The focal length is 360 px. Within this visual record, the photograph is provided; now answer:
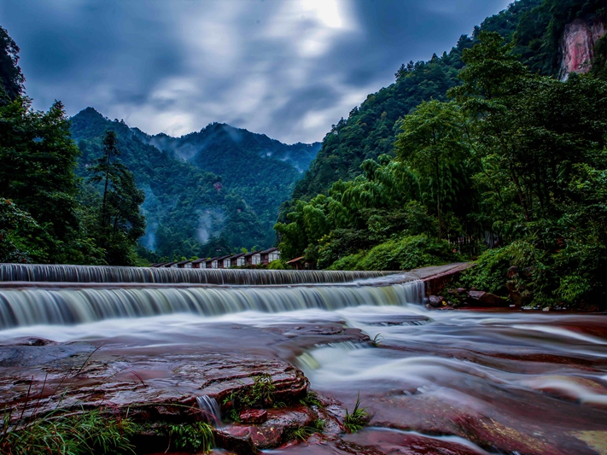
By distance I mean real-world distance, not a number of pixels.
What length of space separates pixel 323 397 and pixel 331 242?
20.0m

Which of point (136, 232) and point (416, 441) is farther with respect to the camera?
point (136, 232)

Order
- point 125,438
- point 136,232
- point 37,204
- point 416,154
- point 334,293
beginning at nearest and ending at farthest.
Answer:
point 125,438, point 334,293, point 37,204, point 416,154, point 136,232

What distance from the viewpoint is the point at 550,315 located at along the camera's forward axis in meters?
7.92

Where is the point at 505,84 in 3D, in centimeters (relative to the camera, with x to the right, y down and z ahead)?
(774, -545, 1370)

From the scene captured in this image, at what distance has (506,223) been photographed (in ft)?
45.0

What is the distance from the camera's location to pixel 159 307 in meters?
6.71

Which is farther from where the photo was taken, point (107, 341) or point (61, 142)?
point (61, 142)

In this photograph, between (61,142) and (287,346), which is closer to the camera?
(287,346)

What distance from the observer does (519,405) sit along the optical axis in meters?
2.93

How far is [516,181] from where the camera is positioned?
11633mm

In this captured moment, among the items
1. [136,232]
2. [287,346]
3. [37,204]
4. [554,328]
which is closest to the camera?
[287,346]

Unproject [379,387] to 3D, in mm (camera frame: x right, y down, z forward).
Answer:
(691, 1448, 3278)

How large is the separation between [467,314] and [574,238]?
3148 mm

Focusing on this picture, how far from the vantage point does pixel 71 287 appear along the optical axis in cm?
639

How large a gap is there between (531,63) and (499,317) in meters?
57.0

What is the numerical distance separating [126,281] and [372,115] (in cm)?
6814

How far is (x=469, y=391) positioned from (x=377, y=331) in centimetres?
320

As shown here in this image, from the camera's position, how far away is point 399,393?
10.2 ft

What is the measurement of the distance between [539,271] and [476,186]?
8572 millimetres

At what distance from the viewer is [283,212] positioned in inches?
2205

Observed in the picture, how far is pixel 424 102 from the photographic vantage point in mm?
17288

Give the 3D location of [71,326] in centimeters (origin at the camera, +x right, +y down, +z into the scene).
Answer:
(-347, 148, 550)
